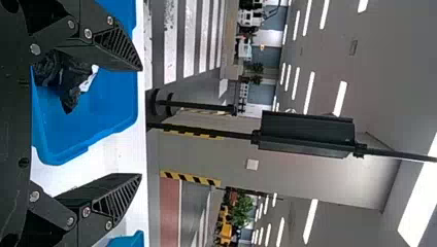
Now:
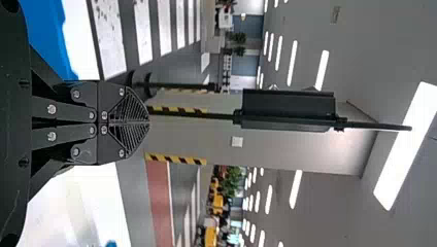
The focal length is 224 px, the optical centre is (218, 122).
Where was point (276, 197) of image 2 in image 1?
[288, 230]
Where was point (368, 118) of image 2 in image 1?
[389, 149]
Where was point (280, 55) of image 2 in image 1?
[297, 85]
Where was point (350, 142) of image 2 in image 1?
[371, 172]
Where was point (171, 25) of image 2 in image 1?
[195, 51]
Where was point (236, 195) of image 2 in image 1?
[245, 226]
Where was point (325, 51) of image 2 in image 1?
[343, 82]
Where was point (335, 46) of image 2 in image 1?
[353, 77]
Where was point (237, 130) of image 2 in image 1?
[254, 151]
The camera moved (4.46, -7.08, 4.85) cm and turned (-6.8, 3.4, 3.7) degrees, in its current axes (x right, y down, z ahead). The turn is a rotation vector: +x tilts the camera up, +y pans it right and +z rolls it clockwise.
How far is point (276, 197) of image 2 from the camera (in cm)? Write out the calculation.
In image 1: (288, 230)
Lens distortion: small
With the camera's turn undone = (288, 230) rotated by (6.8, -3.4, -3.7) degrees = (276, 193)
Shift in y = 193 - 197 = -4 px, too small to triangulate
Depth ≈ 685.8 cm
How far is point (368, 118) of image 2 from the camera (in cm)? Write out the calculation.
In image 1: (389, 149)
Lens distortion: small
With the camera's turn undone = (389, 149) rotated by (6.8, -3.4, -3.7) degrees = (369, 112)
Shift in y = 112 - 118 = -6 px, too small to triangulate
Depth ≈ 255.2 cm
